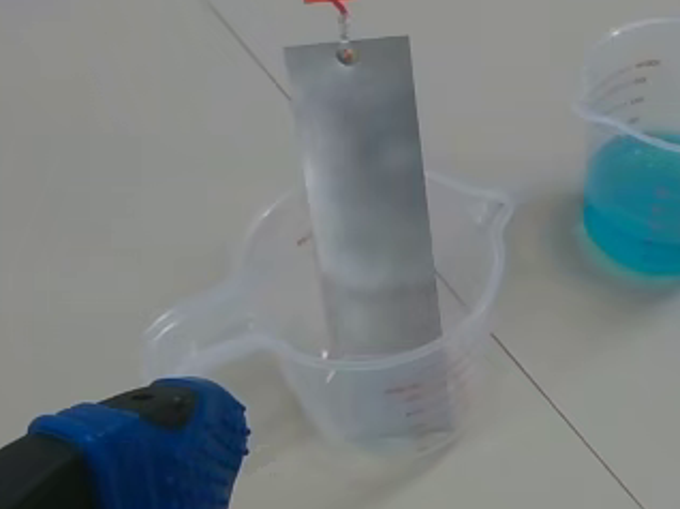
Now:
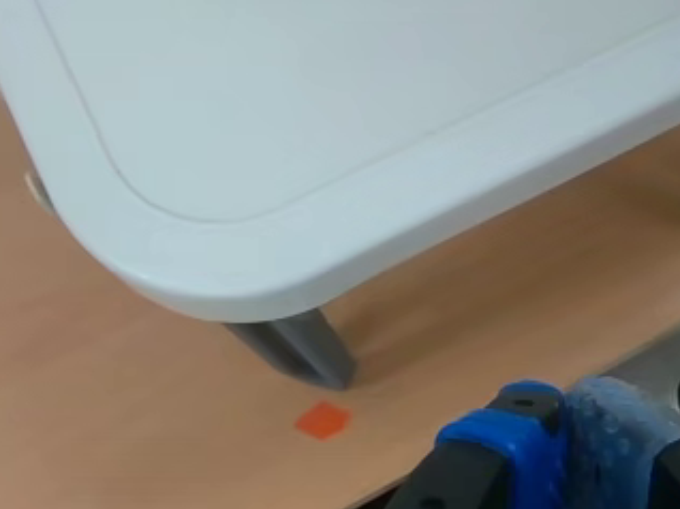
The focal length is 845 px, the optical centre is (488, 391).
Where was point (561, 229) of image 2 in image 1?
out of view
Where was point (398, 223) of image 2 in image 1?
out of view
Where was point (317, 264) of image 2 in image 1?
out of view
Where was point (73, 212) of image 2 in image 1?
out of view
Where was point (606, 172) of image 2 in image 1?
out of view
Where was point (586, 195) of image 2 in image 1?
out of view
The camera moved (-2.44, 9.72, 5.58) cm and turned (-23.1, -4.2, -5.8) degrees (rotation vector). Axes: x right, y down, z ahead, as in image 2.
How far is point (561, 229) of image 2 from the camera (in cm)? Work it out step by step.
Same point in image 1: out of view, so can't triangulate
Depth: about 47.6 cm
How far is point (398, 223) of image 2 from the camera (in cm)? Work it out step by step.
Same point in image 1: out of view, so can't triangulate
Depth: about 25.2 cm
